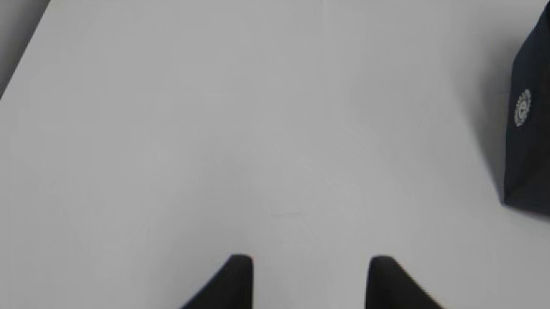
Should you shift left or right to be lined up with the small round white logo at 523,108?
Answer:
right
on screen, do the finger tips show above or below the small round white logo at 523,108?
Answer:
below
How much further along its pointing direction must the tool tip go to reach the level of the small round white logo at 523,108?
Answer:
roughly 30.7 cm
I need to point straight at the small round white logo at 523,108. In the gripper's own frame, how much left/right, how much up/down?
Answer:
19.6 cm to the right, 3.6 cm down
